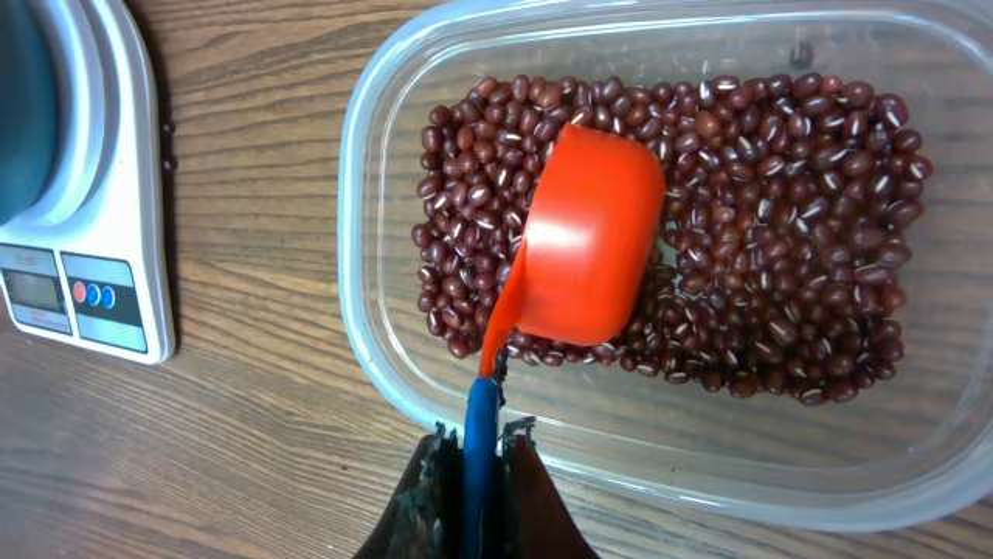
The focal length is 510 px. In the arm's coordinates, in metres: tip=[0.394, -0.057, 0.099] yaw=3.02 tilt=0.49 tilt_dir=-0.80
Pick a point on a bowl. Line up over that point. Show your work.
Bowl: pixel (871, 465)
Where the gripper would land: (584, 355)
Error right in the picture ~ 0.089 m
Error up in the picture ~ -0.033 m
Picture right, in the arm's axes = (cos(yaw), sin(yaw)) = (cos(3.02), sin(3.02)) = (-0.993, 0.121)
Picture up, in the arm's axes = (-sin(yaw), cos(yaw)) = (-0.121, -0.993)
Move = error right * picture right + error up * picture up = 0.089 * (-0.993, 0.121) + (-0.033) * (-0.121, -0.993) = (-0.084, 0.044) m
Goal = tip + move = (0.394, -0.057) + (-0.084, 0.044) = (0.310, -0.013) m
Distance to move = sqrt((-0.084)**2 + 0.044**2) = 0.095 m
Already lined up (within 0.02 m)? 0.095 >= 0.02, so no
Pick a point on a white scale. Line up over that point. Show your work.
White scale: pixel (84, 281)
Where the gripper would land: (584, 355)
Error right in the picture ~ -0.299 m
Error up in the picture ~ 0.006 m
Picture right, in the arm's axes = (cos(yaw), sin(yaw)) = (cos(3.02), sin(3.02)) = (-0.993, 0.121)
Picture up, in the arm's axes = (-sin(yaw), cos(yaw)) = (-0.121, -0.993)
Move = error right * picture right + error up * picture up = -0.299 * (-0.993, 0.121) + 0.006 * (-0.121, -0.993) = (0.296, -0.042) m
Goal = tip + move = (0.394, -0.057) + (0.296, -0.042) = (0.690, -0.099) m
Distance to move = sqrt(0.296**2 + (-0.042)**2) = 0.299 m
Already lined up (within 0.02 m)? 0.299 >= 0.02, so no
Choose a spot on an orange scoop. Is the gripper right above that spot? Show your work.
Orange scoop: pixel (570, 289)
Where the gripper would land: (584, 355)
Error right in the picture ~ 0.004 m
Error up in the picture ~ 0.028 m
Picture right, in the arm's axes = (cos(yaw), sin(yaw)) = (cos(3.02), sin(3.02)) = (-0.993, 0.121)
Picture up, in the arm's axes = (-sin(yaw), cos(yaw)) = (-0.121, -0.993)
Move = error right * picture right + error up * picture up = 0.004 * (-0.993, 0.121) + 0.028 * (-0.121, -0.993) = (-0.007, -0.027) m
Goal = tip + move = (0.394, -0.057) + (-0.007, -0.027) = (0.387, -0.084) m
Distance to move = sqrt((-0.007)**2 + (-0.027)**2) = 0.028 m
Lined up (within 0.02 m)? 0.028 >= 0.02, so no
